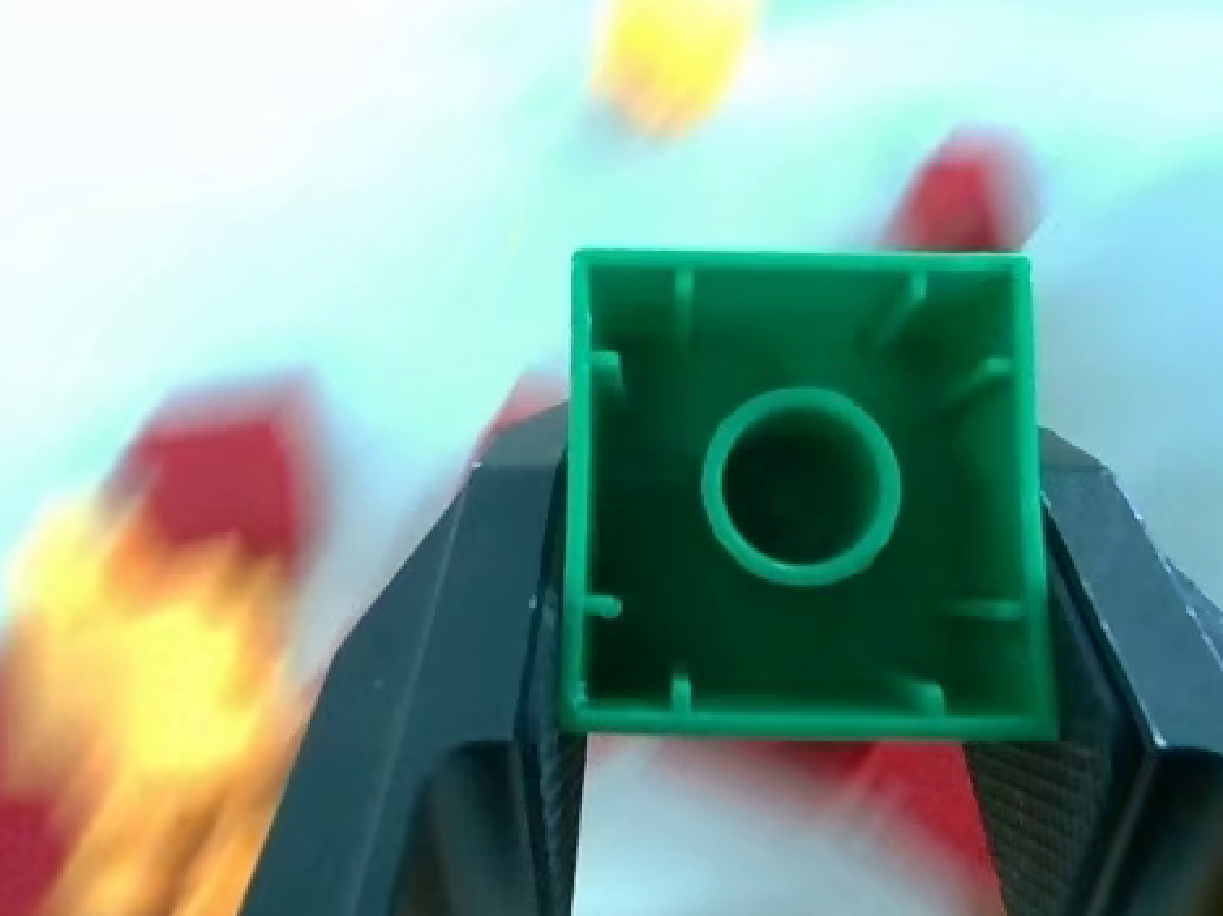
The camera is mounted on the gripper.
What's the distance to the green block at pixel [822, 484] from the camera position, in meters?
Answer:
Seen from the camera, the green block at pixel [822, 484] lies at a depth of 0.080 m.
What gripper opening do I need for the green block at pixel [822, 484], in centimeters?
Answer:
The real-world width of the green block at pixel [822, 484] is close to 3.1 cm.
